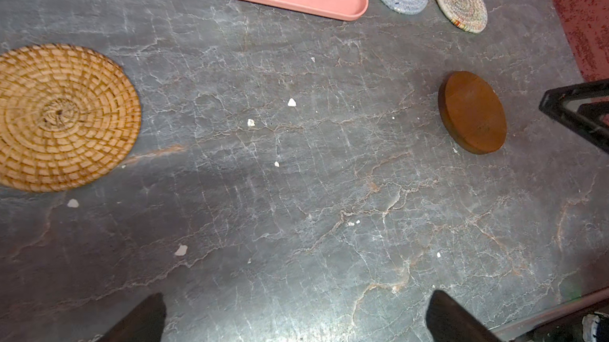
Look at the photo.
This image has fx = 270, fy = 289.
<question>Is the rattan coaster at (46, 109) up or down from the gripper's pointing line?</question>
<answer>It's up.</answer>
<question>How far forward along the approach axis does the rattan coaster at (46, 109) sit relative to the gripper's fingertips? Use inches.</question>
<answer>Around 5.0 inches forward.</answer>
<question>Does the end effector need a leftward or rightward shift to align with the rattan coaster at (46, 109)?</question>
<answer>Left, that's it.</answer>
